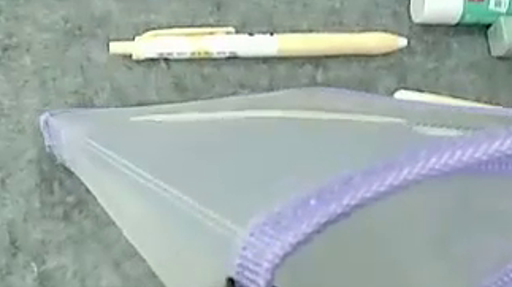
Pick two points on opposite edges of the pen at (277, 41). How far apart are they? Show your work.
True size ≈ 14.4 cm
Edges: (110, 44), (404, 39)
Size in pixels = √((404 - 110)² + (44 - 39)²) = 294 px
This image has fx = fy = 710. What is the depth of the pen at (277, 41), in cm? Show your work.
Depth = focal length · true size / size in pixels = 710 · 14.4 / 294 = 34.8 cm
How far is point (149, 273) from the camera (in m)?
0.30
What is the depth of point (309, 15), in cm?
36.0
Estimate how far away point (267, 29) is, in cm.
35.1
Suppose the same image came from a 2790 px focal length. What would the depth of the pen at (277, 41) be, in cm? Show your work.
Depth = focal length · true size / size in pixels = 2790 · 14.4 / 294 = 136.7 cm
